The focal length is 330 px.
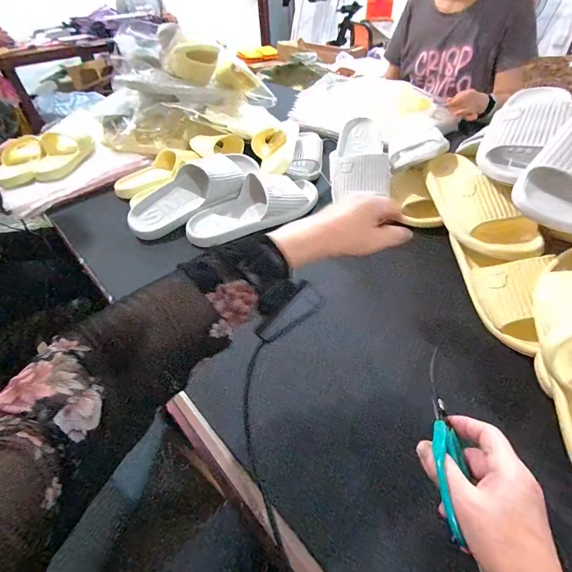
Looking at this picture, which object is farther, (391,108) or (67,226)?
(391,108)

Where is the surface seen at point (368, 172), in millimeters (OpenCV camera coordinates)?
(153, -214, 609)

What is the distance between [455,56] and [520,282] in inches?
40.56

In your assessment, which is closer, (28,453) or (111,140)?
(28,453)

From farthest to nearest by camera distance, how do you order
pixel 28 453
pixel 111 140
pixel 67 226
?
pixel 111 140 > pixel 67 226 > pixel 28 453

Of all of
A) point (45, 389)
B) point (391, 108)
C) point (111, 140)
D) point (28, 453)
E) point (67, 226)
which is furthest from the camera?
point (391, 108)

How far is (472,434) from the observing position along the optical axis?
12.03 inches

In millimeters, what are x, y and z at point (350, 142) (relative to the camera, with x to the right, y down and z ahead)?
(134, -303, 679)

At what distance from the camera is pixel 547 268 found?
0.401 meters

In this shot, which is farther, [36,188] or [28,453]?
[36,188]

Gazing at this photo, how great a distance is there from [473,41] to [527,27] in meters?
0.141

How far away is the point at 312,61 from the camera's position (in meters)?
1.685

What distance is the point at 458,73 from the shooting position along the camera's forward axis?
3.510 feet

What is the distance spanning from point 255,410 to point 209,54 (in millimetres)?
813

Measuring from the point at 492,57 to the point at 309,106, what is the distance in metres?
0.606

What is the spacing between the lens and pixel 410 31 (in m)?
1.114

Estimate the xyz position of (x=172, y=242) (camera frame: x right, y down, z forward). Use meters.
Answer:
(-0.216, -0.084, 0.630)

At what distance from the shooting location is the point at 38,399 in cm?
20.5

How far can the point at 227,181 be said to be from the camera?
646 millimetres

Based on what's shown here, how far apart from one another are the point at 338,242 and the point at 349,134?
0.465 meters

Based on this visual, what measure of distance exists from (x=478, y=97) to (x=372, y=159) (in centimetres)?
51.9

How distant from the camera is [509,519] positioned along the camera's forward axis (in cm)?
24.0

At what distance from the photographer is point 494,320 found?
429 mm
